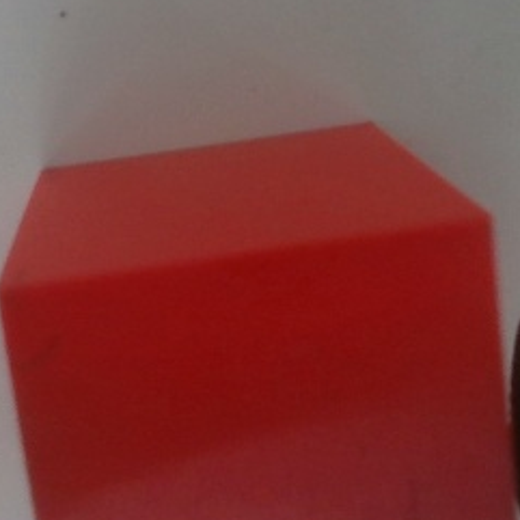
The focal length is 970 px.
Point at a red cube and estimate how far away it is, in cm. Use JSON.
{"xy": [251, 316], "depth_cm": 10.2}
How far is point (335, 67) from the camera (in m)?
0.151
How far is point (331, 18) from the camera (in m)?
0.150
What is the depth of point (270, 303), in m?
0.102
